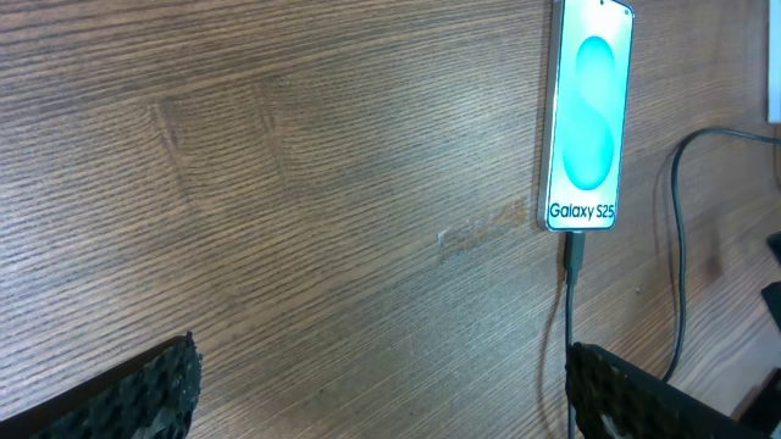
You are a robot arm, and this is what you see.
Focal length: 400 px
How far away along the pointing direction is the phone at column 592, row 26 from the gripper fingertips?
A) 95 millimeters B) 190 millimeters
B) 190 millimeters
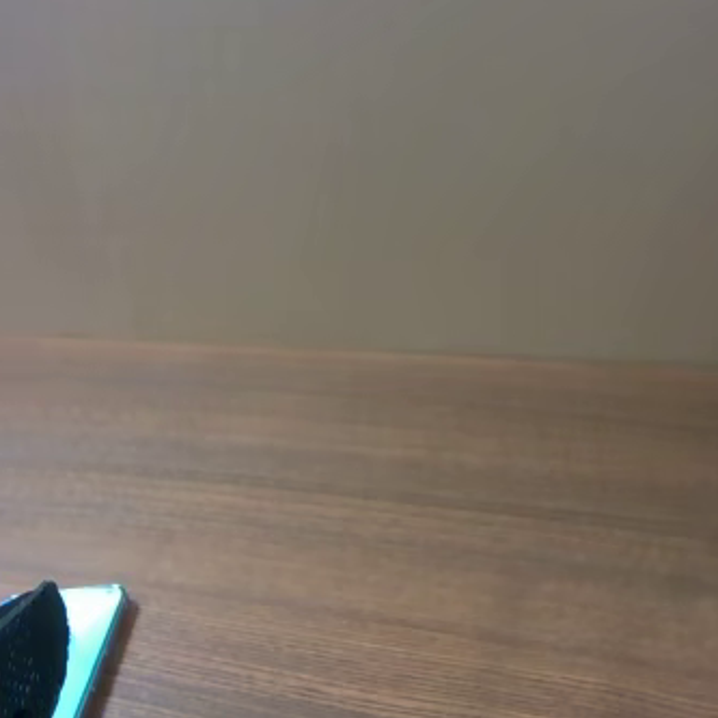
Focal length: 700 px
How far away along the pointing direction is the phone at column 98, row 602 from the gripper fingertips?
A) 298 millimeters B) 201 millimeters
B) 201 millimeters
